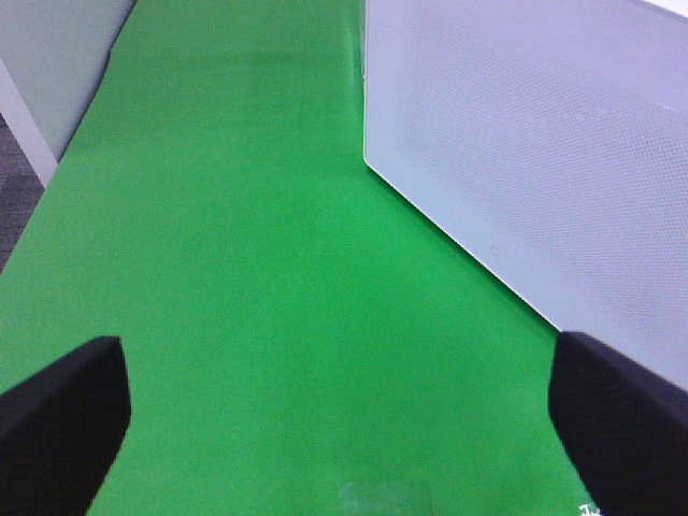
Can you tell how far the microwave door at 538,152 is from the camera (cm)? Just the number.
34.2
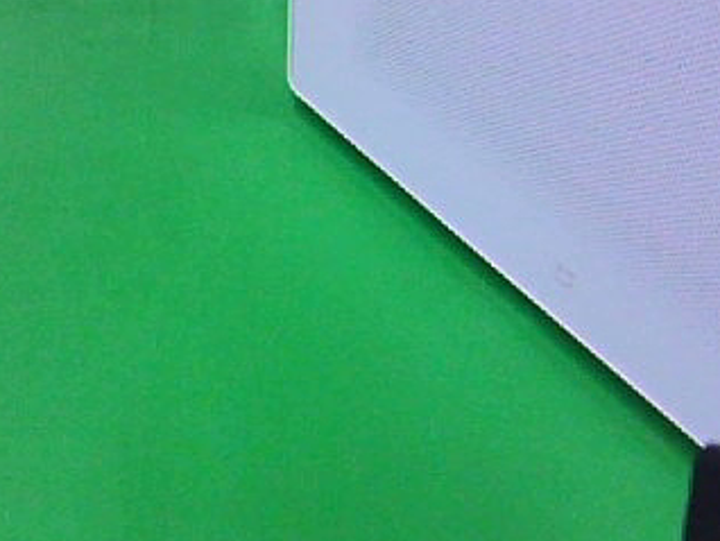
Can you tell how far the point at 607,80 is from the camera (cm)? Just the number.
37.0
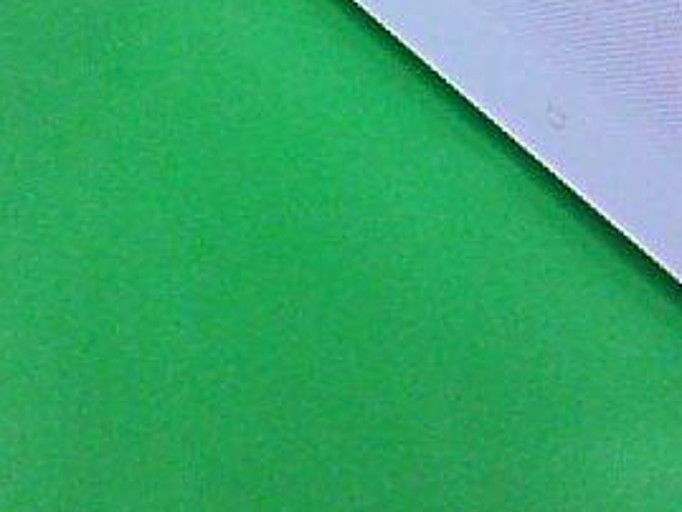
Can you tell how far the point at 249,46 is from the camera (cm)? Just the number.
47.8
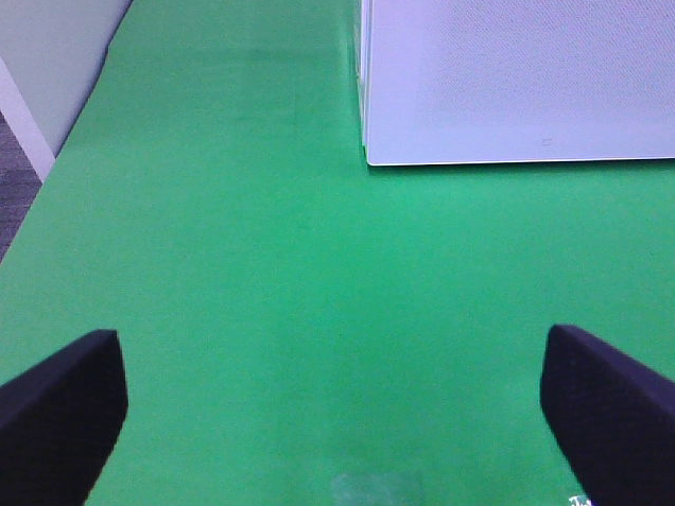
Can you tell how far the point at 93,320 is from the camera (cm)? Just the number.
42.5
